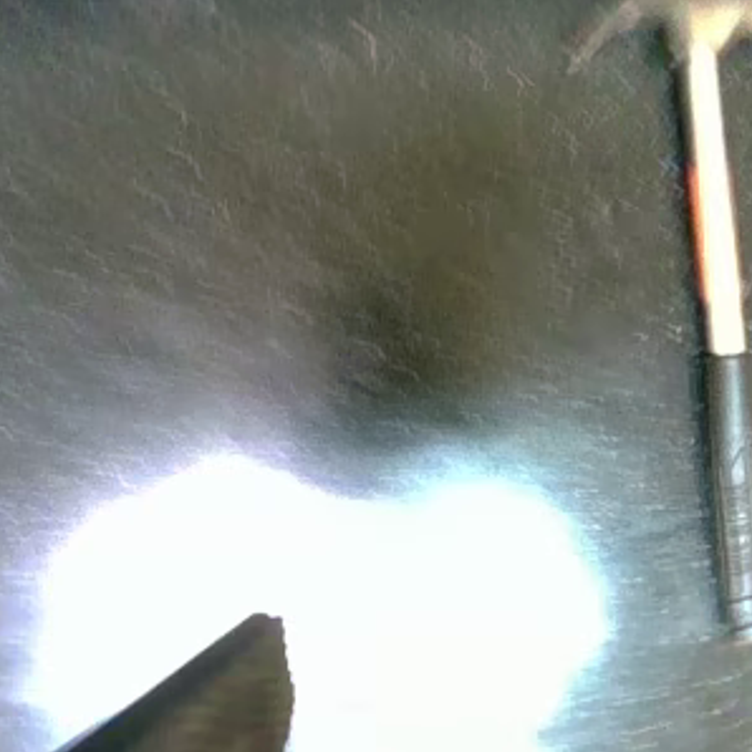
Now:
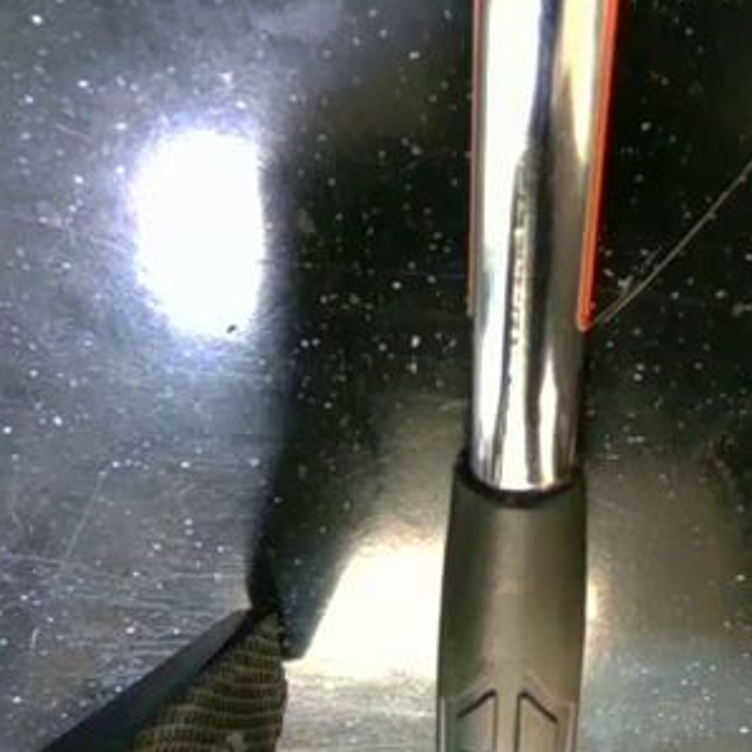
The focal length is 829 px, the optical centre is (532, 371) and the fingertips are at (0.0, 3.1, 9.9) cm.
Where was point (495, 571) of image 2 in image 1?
[731, 390]
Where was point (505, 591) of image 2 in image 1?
[736, 400]
